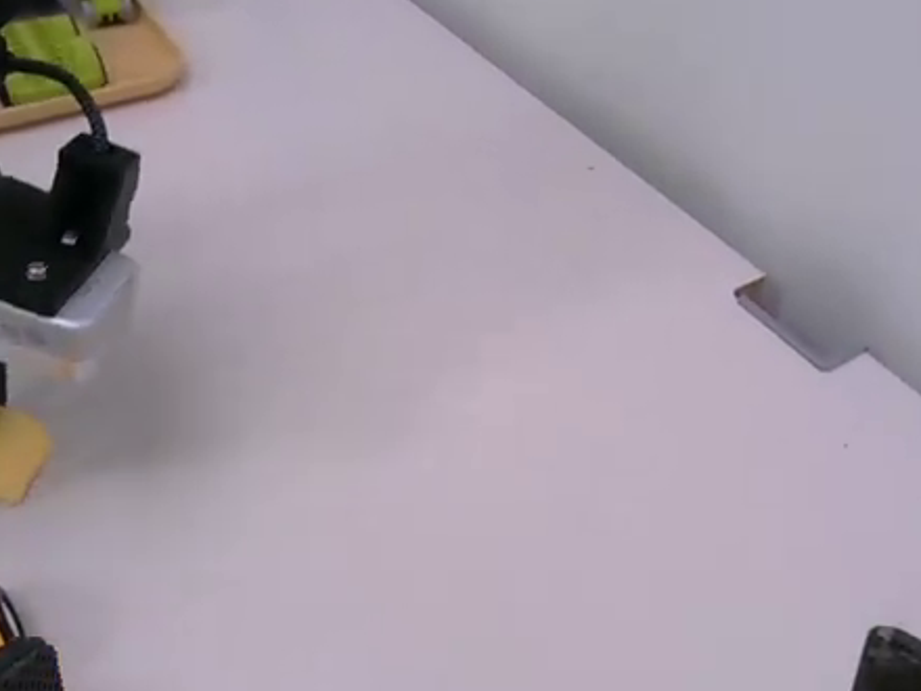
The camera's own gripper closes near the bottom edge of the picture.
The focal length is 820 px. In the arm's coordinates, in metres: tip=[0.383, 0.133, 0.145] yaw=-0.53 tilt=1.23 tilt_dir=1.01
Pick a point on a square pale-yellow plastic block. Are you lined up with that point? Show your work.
Square pale-yellow plastic block: at (3, 447)
Spot straight below the gripper: below the picture
Gap right in the picture: about -0.162 m
Gap up in the picture: about 0.159 m
Picture right, in the arm's axes = (cos(yaw), sin(yaw)) = (cos(-0.53), sin(-0.53)) = (0.863, -0.506)
Picture up, in the arm's axes = (-sin(yaw), cos(yaw)) = (0.506, 0.863)
Move = gap right * picture right + gap up * picture up = -0.162 * (0.863, -0.506) + 0.159 * (0.506, 0.863) = (-0.059, 0.219) m
Goal = tip + move = (0.383, 0.133) + (-0.059, 0.219) = (0.324, 0.352) m
Length of the move = sqrt((-0.059)^2 + 0.219^2) = 0.227 m
Lined up (within 0.02 m)? 0.227 >= 0.02, so no
